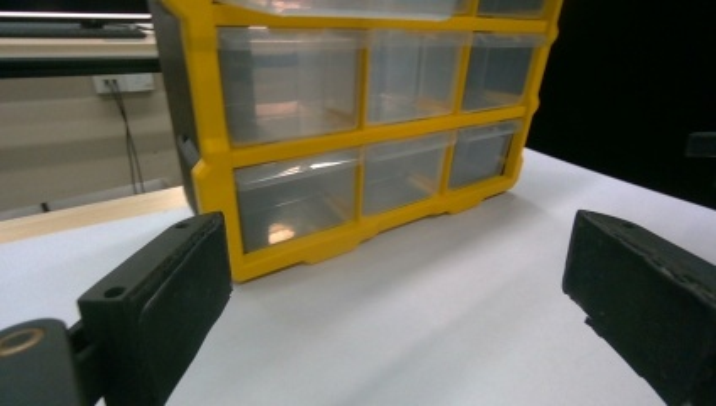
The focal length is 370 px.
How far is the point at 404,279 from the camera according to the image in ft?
1.098

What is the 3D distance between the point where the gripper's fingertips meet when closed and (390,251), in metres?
0.262

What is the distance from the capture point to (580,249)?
91mm

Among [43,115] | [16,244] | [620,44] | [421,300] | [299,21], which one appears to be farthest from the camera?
[43,115]

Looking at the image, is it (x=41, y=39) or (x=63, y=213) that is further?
(x=41, y=39)

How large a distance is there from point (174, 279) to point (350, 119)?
0.861ft

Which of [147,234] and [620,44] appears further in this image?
[620,44]

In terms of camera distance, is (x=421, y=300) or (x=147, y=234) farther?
(x=147, y=234)

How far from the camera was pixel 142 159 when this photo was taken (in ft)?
4.360

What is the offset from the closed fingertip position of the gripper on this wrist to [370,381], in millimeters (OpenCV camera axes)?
(-1, 111, 130)

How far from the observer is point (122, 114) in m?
1.239

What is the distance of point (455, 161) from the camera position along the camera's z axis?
16.87 inches

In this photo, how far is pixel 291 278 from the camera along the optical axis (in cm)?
32.7

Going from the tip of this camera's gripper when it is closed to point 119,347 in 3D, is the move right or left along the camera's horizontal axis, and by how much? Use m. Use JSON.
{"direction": "left", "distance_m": 0.049}

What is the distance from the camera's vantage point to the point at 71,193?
49.31 inches

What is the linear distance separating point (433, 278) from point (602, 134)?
1063 mm

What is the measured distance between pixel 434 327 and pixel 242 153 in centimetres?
19.8

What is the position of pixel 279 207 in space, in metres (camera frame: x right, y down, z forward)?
(-0.068, 0.003, 0.319)

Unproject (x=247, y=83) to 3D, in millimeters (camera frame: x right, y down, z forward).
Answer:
(-77, -83, 255)

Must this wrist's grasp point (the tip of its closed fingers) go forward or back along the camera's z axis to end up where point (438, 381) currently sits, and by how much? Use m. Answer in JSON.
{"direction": "forward", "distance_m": 0.133}

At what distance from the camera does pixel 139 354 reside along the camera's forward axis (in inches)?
2.41

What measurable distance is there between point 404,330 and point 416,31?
24.5cm

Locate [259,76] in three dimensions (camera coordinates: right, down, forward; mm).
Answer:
(-70, -89, 257)

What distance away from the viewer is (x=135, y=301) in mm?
61

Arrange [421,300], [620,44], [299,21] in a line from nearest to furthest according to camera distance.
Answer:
1. [299,21]
2. [421,300]
3. [620,44]

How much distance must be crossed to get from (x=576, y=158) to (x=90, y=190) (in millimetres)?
1662

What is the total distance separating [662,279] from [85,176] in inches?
61.21
